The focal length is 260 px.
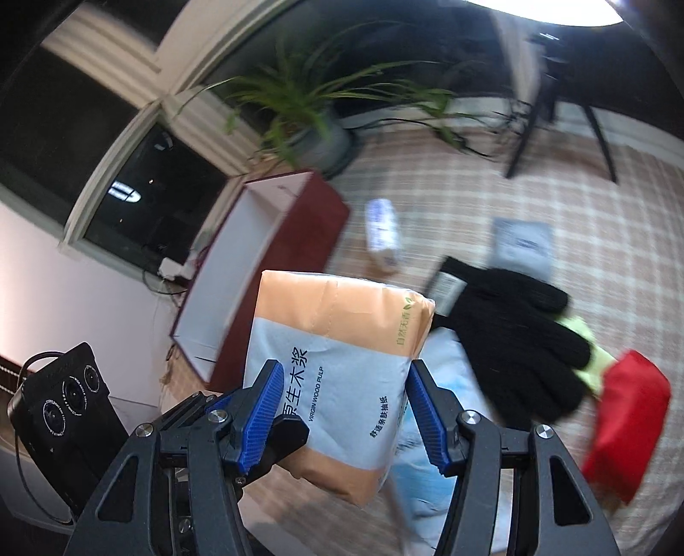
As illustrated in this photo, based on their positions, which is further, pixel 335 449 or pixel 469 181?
pixel 469 181

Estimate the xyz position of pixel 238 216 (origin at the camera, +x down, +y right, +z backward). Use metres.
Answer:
(-0.143, -0.187, -0.428)

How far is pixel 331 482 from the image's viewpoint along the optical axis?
10.3 centimetres

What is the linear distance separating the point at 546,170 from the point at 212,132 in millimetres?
732

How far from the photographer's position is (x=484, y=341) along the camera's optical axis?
0.215m

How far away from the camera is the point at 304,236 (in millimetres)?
328

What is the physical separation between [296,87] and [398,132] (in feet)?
0.656

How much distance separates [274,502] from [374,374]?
325 millimetres

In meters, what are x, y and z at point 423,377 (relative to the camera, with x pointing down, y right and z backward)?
(0.031, 0.031, -0.097)

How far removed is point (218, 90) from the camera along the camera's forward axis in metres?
0.447

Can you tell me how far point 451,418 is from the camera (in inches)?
2.92

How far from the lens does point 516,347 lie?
196 mm

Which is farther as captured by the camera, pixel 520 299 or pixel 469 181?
pixel 469 181

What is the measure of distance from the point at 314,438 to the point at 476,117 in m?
0.481

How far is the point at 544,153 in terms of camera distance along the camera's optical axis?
9.64 inches

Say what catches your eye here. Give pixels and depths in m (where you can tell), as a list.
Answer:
- grey flat packet (521, 243): 0.231 m
- yellow-green cloth (600, 361)
- red pouch (628, 423)
- black glove (513, 342): 0.200 m
- small blue-white pack (382, 231): 0.277 m

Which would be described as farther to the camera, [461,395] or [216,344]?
[216,344]

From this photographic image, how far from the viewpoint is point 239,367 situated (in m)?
0.297
